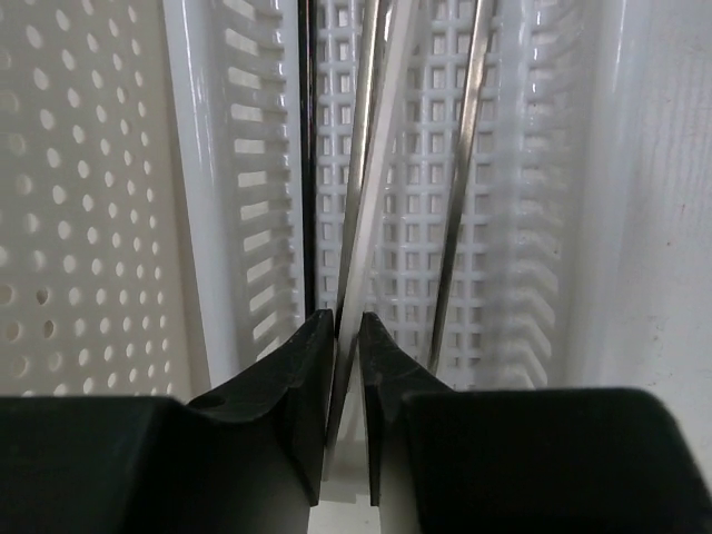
Prompt: Depth reading at point column 409, row 90?
Response: roughly 5.2 inches

Prompt: What's the camera's distance to point column 188, row 333?
Response: roughly 6.7 inches

Prompt: What's the distance from my viewpoint to point column 654, row 141?
Response: roughly 5.0 inches

